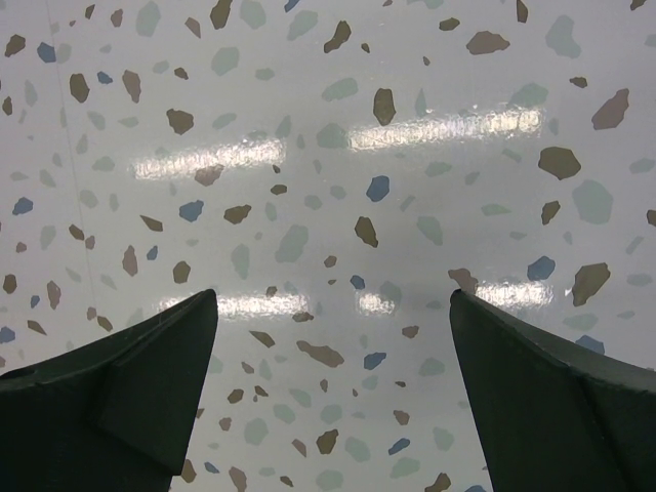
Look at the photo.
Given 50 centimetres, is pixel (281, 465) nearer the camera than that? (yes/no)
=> Yes.
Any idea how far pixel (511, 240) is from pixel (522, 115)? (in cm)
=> 6.7 centimetres.
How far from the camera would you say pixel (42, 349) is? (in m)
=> 0.300 metres.
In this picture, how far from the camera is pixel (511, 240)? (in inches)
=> 8.7 inches.
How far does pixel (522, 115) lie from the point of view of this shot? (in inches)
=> 8.3 inches.
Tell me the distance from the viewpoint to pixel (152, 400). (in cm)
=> 9.7 centimetres.
